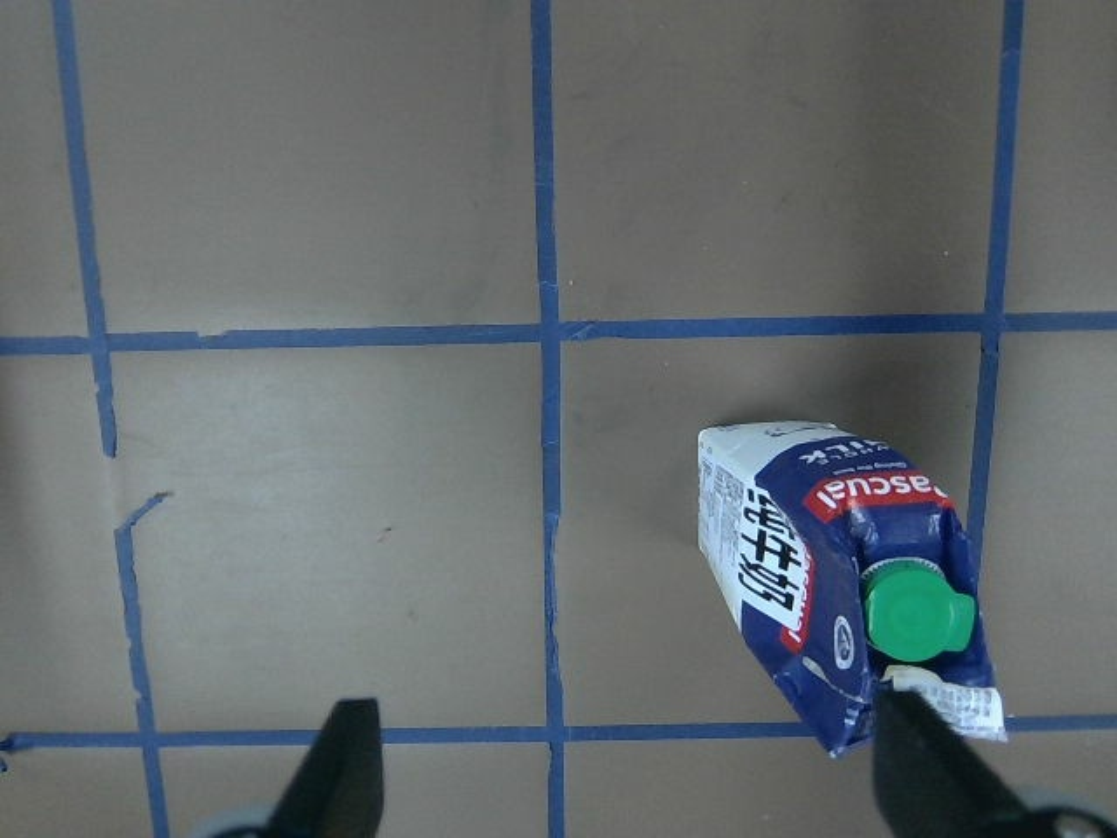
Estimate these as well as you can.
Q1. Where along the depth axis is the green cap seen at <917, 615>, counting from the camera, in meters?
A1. 0.264 meters

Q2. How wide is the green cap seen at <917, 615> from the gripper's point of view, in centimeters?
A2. 3.6 centimeters

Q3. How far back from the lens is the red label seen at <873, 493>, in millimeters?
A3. 284 millimeters

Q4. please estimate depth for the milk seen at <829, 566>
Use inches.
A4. 11.1 inches

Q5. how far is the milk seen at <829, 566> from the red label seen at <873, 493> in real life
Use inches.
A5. 1.2 inches

